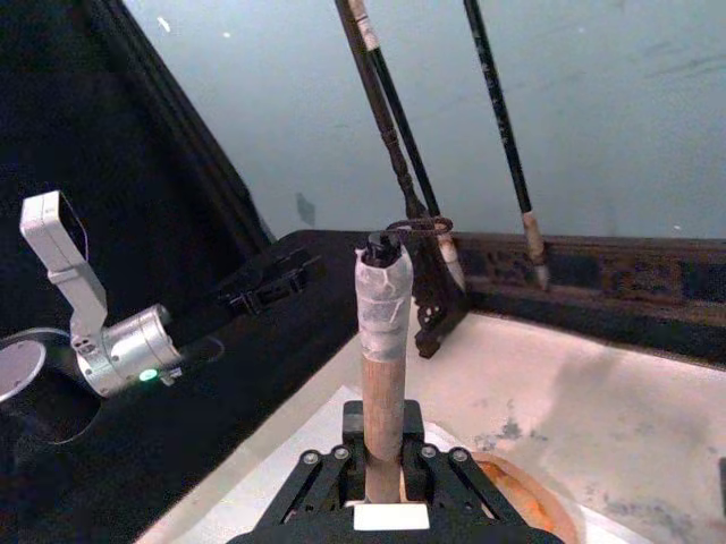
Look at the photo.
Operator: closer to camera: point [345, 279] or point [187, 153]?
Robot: point [345, 279]
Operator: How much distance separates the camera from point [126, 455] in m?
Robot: 0.520
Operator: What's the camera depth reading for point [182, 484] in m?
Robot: 0.435
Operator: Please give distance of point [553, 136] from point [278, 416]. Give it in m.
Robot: 0.401
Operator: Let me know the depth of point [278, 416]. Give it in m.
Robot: 0.458
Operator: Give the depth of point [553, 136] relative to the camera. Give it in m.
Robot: 0.452
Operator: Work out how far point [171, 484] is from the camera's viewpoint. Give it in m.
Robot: 0.442
